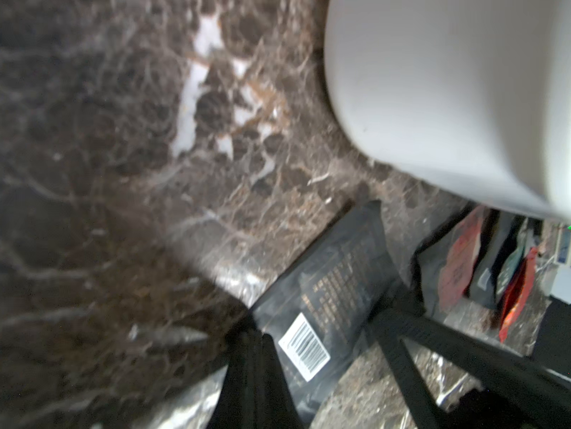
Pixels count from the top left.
Q1. What's the depth of the spot at pixel x=383, y=328 in this frame?
A1. 5.3 in

Q2. the depth at the spot at pixel x=162, y=136?
A2. 2.5 in

Q3. From this vantage point, how far off is the spot at pixel x=355, y=228?
A3. 4.8 in

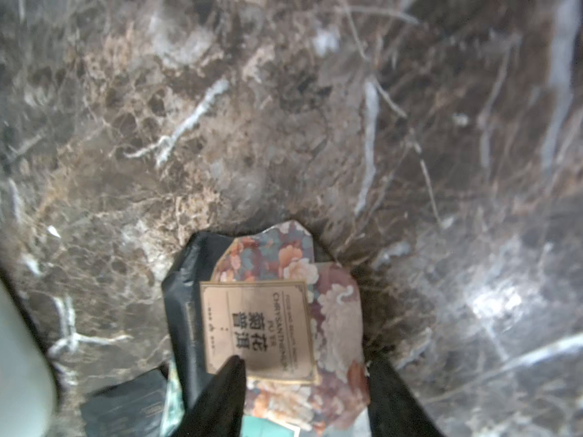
Q4. What's the depth of the spot at pixel x=537, y=219 in this frame?
A4. 2.8 in

Q5. the depth at the spot at pixel x=414, y=416?
A5. 2.3 in

Q6. From this vantage point, how far off is the spot at pixel x=257, y=127?
A6. 3.8 in

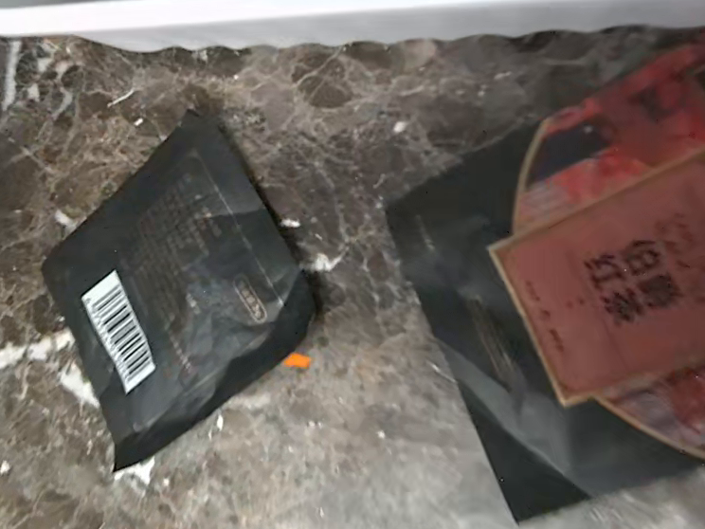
Q7. What's the depth of the spot at pixel x=419, y=146 in this frame?
A7. 7.1 in

Q8. the depth at the spot at pixel x=296, y=396?
A8. 7.6 in

Q9. From this vantage point, how far off is the spot at pixel x=20, y=293?
A9. 8.9 in

